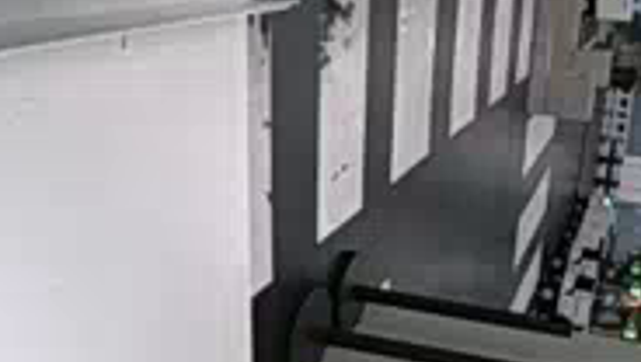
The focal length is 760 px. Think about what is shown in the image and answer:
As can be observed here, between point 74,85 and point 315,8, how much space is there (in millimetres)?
2025

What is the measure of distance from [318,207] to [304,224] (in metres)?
0.107

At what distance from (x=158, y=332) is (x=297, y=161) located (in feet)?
6.309

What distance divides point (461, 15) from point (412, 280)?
1.441 meters

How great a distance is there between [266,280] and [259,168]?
367mm

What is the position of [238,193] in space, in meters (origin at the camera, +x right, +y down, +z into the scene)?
(-0.062, 0.010, 0.624)

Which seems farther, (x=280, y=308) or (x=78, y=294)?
(x=280, y=308)

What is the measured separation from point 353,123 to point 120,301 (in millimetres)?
2363

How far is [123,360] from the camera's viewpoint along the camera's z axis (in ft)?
1.712

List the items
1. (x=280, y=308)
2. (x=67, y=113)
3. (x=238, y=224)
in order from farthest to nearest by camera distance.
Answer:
1. (x=280, y=308)
2. (x=238, y=224)
3. (x=67, y=113)

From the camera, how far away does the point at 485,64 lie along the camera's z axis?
4.712 metres

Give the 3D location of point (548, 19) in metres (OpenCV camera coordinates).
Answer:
(2.013, -1.440, 6.451)

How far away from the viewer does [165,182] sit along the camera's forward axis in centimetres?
53.4

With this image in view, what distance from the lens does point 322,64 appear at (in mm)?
2517

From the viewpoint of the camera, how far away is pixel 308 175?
100.52 inches

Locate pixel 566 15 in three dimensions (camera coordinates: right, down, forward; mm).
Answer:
(2260, -1536, 6706)

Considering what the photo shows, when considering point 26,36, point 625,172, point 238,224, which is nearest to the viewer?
point 26,36

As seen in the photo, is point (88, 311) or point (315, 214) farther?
point (315, 214)

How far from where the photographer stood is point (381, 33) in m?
2.950

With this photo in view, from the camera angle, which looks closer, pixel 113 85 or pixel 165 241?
pixel 113 85

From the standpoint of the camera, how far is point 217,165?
590 mm

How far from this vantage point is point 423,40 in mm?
3448

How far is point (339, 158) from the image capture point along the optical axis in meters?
2.775
